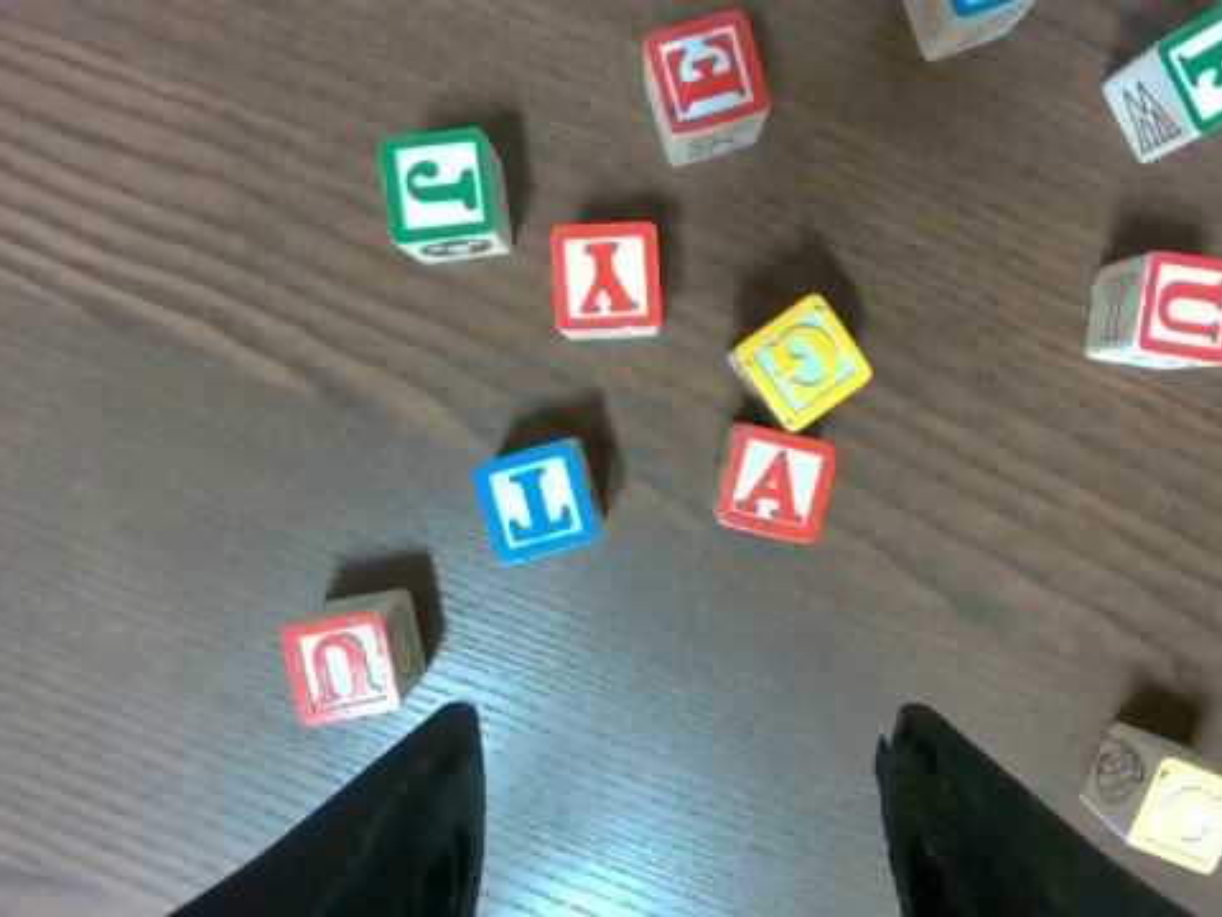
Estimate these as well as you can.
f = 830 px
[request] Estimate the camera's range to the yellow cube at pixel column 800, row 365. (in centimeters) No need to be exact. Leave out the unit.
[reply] 24
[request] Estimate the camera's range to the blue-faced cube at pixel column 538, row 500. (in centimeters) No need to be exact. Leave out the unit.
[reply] 24
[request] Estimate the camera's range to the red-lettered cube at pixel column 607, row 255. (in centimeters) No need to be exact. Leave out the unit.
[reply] 24
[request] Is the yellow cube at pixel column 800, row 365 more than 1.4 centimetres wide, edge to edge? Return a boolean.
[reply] true
